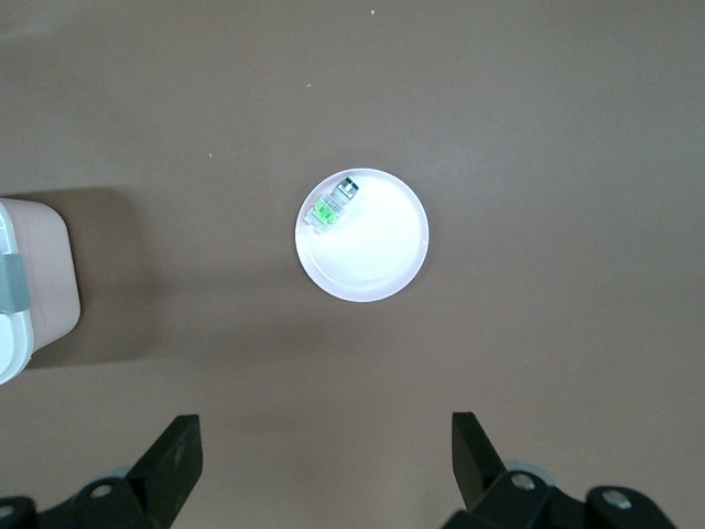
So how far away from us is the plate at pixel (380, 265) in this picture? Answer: 60.5 cm
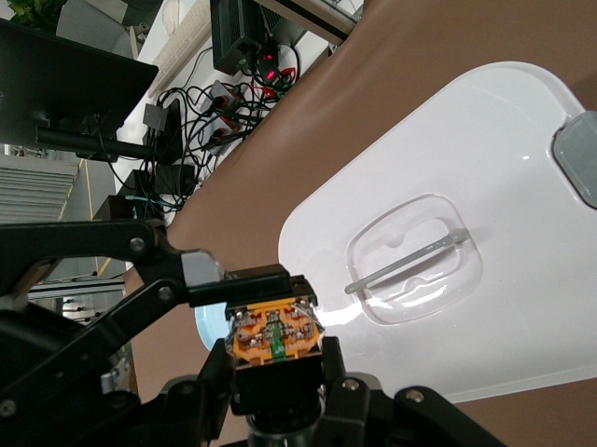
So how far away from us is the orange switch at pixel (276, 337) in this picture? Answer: 13.0 cm
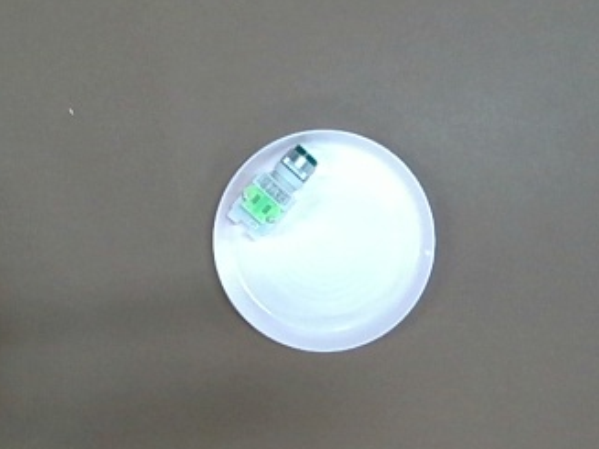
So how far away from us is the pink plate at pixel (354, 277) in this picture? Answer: 60.1 cm
